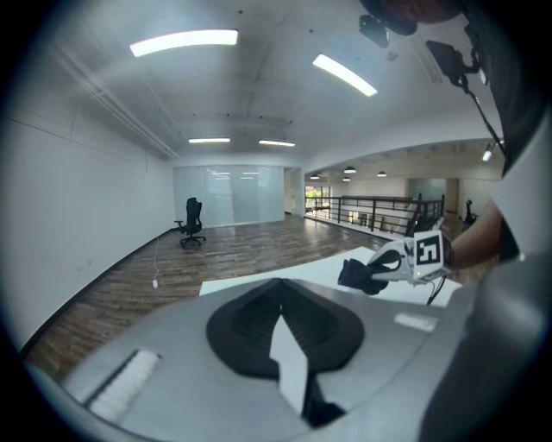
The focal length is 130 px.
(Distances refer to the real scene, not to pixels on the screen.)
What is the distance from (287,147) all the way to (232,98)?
9.224ft

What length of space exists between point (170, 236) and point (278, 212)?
3.69 meters

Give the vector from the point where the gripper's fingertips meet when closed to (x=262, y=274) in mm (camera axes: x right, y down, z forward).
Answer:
(-62, 188, 401)

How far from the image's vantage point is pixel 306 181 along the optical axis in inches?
200.73

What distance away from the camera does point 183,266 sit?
1.76 meters

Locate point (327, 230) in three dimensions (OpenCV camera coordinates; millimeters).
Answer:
(1498, 383, 3602)

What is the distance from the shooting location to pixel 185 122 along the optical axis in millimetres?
2738

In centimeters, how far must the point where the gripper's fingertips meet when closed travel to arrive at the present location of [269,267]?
189.8

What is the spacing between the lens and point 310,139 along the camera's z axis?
4.38 m

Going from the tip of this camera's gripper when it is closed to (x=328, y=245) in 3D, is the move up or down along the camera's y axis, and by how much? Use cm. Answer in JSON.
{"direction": "down", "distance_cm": 54.1}

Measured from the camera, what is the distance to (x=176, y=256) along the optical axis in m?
2.04

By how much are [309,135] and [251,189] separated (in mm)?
2963

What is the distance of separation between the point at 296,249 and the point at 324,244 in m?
0.65

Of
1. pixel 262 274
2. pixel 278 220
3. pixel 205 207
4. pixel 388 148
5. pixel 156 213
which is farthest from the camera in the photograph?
pixel 278 220

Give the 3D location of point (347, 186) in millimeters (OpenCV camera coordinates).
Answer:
(3006, -1260, 4989)

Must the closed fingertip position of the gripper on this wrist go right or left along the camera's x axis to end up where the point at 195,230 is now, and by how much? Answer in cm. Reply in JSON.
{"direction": "left", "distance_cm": 175.9}

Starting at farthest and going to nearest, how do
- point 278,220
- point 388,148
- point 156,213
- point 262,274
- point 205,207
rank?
point 278,220, point 205,207, point 156,213, point 388,148, point 262,274

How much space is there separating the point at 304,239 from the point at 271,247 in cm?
82.8

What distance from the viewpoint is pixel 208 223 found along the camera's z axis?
4130mm

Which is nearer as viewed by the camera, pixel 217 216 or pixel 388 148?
pixel 388 148

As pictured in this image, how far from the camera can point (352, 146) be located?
2.88 metres

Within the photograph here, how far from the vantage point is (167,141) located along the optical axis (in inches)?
111.68

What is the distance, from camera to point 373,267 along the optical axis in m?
0.27

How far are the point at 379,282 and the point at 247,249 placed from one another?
7.953 feet

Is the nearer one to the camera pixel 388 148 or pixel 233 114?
pixel 388 148

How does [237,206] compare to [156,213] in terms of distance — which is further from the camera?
[237,206]

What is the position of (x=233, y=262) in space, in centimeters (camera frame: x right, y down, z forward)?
(-68.2, 74.4, 197.8)
